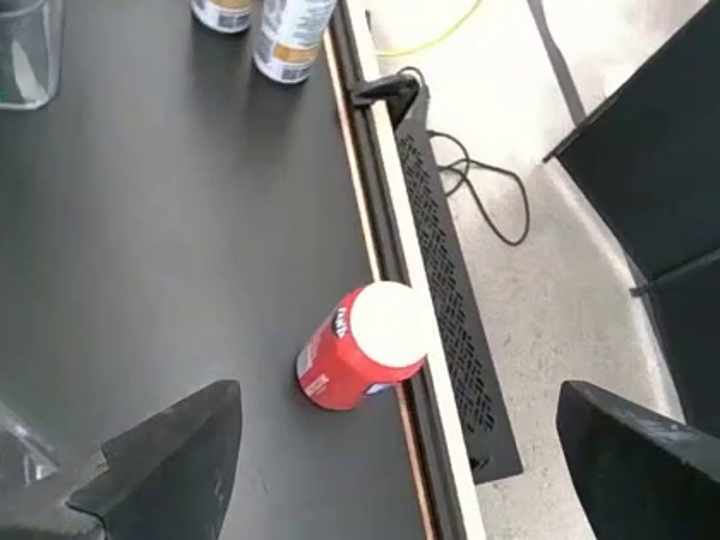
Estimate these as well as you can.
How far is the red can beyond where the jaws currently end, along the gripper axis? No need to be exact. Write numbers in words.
Twenty centimetres.
